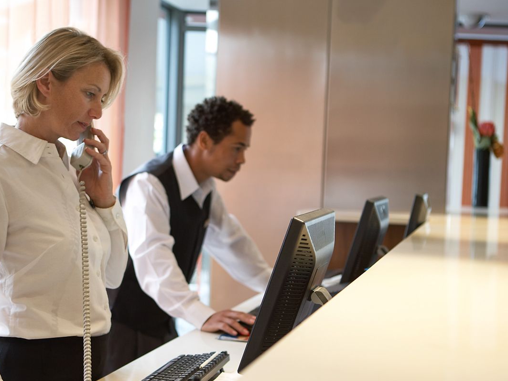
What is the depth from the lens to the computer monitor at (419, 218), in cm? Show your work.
Edge pixels: (419, 194), (406, 237)
Real size across the view ~ 19.7 cm
Size in pixels = sqrt((419 - 406)**2 + (237 - 194)**2) = 45 px
Focal length ~ 670 px
Distance from the camera = focal length * real size / size in pixels = 670 * 19.7 / 45 = 293.3 cm
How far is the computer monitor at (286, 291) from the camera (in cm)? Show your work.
Edge pixels: (296, 215), (239, 373)
Real size across the view ~ 32.3 cm
Size in pixels = sqrt((296 - 239)**2 + (373 - 215)**2) = 168 px
Distance from the camera = focal length * real size / size in pixels = 670 * 32.3 / 168 = 128.8 cm
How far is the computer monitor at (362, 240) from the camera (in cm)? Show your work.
Edge pixels: (379, 196), (351, 281)
Real size across the view ~ 29.2 cm
Size in pixels = sqrt((379 - 351)**2 + (281 - 196)**2) = 89 px
Distance from the camera = focal length * real size / size in pixels = 670 * 29.2 / 89 = 219.8 cm
